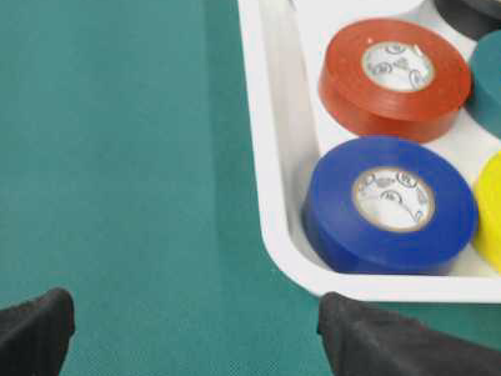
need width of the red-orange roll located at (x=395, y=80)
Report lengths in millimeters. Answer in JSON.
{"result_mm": 74}
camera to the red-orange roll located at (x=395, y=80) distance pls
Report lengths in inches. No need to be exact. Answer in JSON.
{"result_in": 16}
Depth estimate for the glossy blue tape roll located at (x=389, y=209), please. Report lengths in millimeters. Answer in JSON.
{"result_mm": 368}
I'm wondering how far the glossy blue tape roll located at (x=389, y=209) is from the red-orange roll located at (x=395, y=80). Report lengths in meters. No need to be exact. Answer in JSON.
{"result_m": 0.08}
